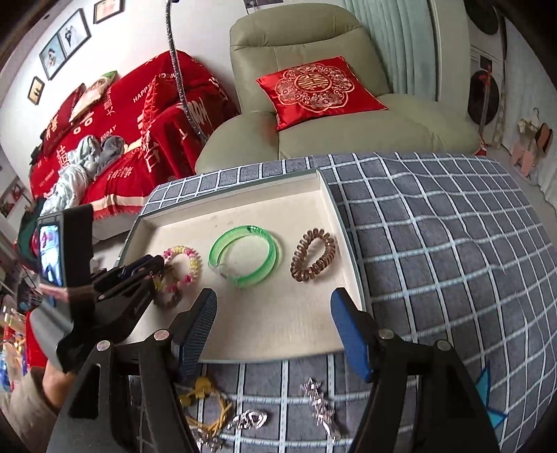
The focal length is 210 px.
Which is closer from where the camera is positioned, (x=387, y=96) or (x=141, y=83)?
(x=387, y=96)

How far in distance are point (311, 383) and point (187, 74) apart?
1471 millimetres

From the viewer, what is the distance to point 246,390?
0.499 feet

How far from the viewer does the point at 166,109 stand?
0.697 metres

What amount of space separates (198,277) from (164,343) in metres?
0.170

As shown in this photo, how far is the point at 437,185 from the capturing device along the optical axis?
9.26 inches

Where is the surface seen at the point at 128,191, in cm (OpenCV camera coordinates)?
(-66.4, -21.4, 81.2)

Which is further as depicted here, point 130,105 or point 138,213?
point 130,105

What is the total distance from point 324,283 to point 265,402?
12.3 cm

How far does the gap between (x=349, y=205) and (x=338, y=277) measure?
0.325 ft

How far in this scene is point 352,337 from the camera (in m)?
0.081

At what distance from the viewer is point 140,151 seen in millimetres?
841

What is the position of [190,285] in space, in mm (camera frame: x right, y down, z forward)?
(-95, 55, 229)

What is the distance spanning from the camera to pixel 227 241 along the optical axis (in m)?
0.250

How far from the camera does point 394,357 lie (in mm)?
61

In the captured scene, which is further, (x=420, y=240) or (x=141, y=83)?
(x=141, y=83)

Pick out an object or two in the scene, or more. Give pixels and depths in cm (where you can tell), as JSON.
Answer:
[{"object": "pink-and-yellow bead bracelet", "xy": [191, 258]}, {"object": "green armchair", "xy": [313, 115], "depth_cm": 62.8}, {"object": "red cushion", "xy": [313, 87], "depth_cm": 63.5}, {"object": "cream tray", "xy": [306, 324], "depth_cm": 17.7}, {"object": "brown coil band", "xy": [313, 258]}, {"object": "checked cloth", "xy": [453, 244], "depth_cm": 18.0}]

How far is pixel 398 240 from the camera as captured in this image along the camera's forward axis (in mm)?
205
